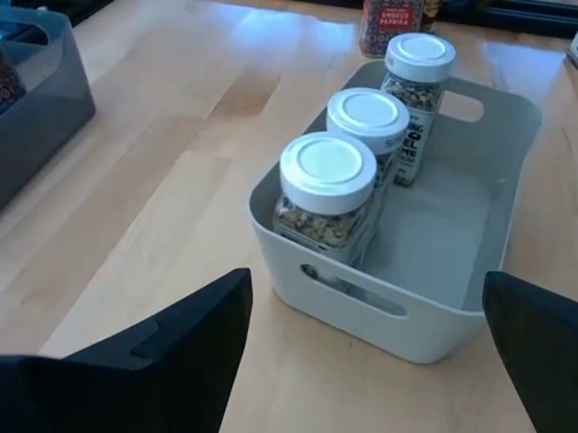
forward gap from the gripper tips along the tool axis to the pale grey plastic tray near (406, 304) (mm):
62
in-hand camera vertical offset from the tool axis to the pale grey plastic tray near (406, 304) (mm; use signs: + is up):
-45
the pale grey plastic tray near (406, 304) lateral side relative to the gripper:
right
